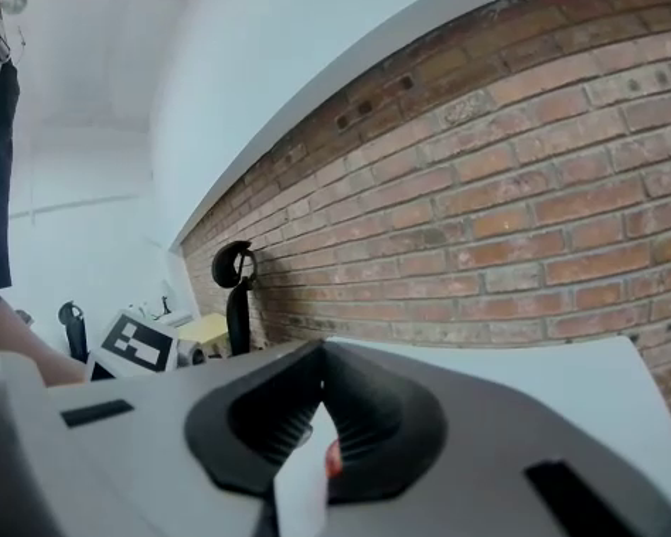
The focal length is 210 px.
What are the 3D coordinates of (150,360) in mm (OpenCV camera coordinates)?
(-144, 77, 134)

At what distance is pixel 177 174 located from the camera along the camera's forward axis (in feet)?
3.496

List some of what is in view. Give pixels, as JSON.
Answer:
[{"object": "apple", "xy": [333, 456]}]

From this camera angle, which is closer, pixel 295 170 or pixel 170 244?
pixel 295 170

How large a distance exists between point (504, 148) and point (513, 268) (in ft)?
0.740

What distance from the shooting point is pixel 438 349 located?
0.486 m

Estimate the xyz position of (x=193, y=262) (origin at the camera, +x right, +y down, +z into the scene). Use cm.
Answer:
(-122.6, -2.3, 165.7)

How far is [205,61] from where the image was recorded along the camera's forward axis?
0.588 m

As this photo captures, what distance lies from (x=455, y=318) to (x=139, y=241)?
253.4 centimetres

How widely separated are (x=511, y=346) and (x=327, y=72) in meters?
0.693

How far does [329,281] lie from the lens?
26.19 inches

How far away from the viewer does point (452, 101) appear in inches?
12.26

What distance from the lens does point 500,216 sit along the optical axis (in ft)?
1.093

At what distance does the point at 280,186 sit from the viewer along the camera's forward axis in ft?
2.254

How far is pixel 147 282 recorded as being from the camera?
168.9cm

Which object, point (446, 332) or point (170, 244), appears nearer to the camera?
point (446, 332)

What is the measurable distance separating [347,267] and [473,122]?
0.459 metres

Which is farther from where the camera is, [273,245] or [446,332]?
[273,245]
